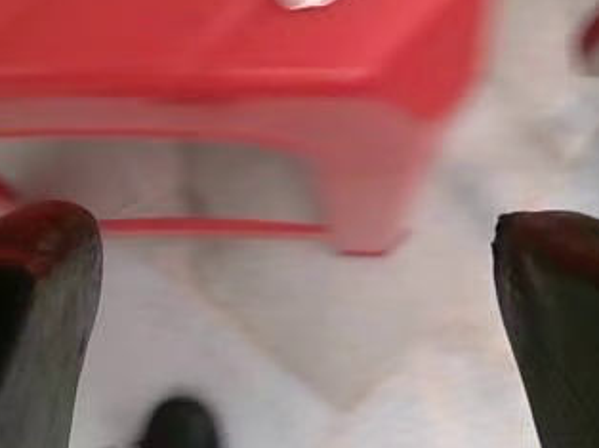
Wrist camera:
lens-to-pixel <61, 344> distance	83 millimeters
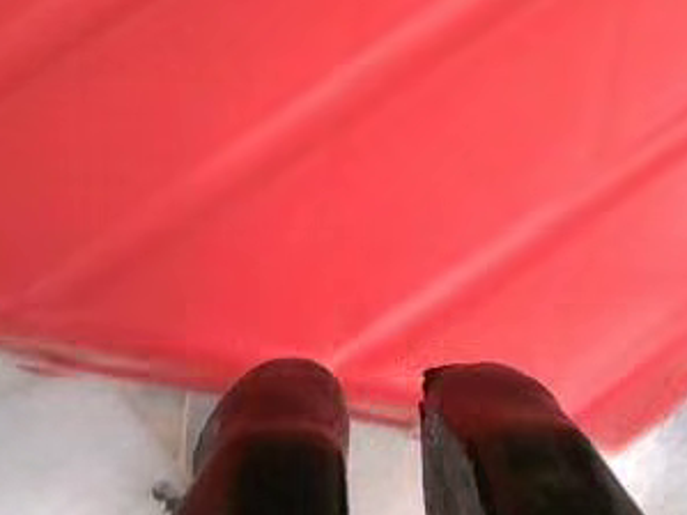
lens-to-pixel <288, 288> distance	206 millimeters
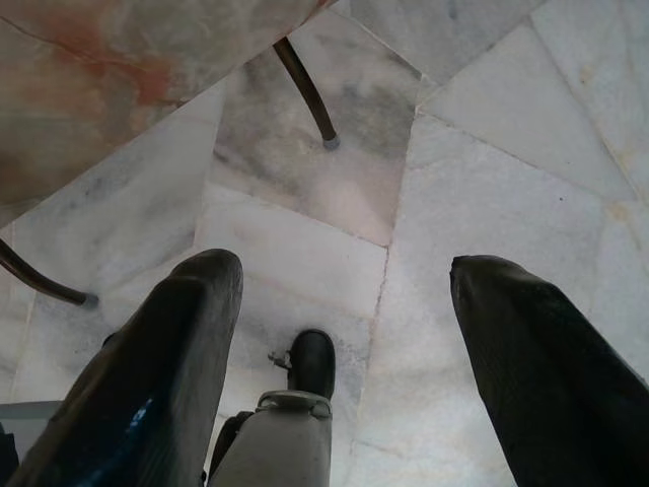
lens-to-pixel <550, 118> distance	686 millimeters
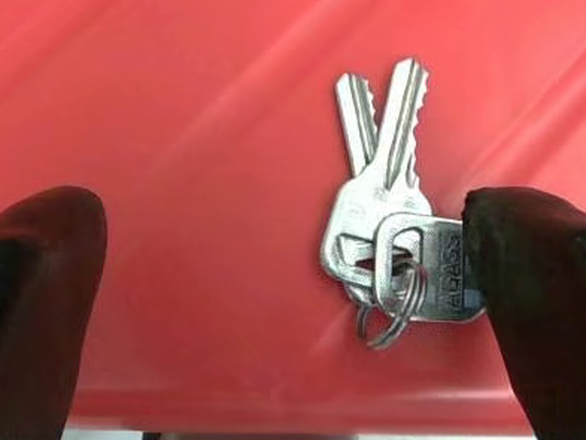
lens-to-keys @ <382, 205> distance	106 millimeters
